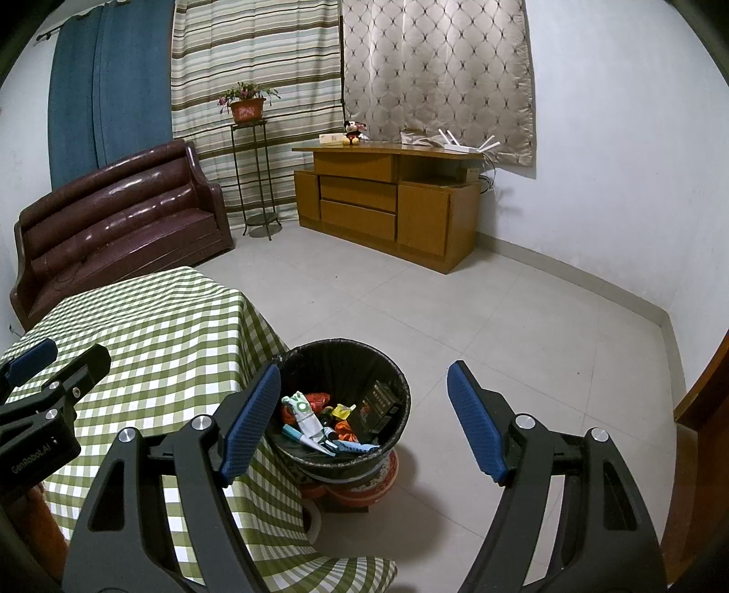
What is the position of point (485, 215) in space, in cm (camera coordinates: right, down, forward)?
(78.5, -51.2, 167.2)

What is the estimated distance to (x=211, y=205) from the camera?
5.602 feet

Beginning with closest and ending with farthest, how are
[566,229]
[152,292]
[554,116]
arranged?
[152,292] → [554,116] → [566,229]

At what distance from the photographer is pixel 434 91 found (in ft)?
4.634

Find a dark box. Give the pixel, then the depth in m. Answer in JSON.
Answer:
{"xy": [377, 405], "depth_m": 0.370}

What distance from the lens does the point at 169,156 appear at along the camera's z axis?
66.00 inches

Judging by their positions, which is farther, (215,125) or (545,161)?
(215,125)

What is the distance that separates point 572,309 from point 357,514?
1.382 m

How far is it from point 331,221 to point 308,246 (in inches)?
9.70

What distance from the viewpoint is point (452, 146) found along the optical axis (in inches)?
56.89

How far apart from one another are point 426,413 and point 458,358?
282 mm

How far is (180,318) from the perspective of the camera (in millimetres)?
332

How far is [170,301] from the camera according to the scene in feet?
1.274

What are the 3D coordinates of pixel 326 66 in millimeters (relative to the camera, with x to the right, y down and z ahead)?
(-315, -1875, 1743)

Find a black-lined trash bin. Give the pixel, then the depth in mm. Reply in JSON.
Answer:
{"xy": [401, 388], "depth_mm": 375}

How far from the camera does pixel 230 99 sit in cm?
146.8

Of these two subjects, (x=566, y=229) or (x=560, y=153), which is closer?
(x=560, y=153)

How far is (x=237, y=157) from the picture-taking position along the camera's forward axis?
6.200ft

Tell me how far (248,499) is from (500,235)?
6.160 ft

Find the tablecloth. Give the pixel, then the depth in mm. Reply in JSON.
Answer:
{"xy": [151, 329], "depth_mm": 312}
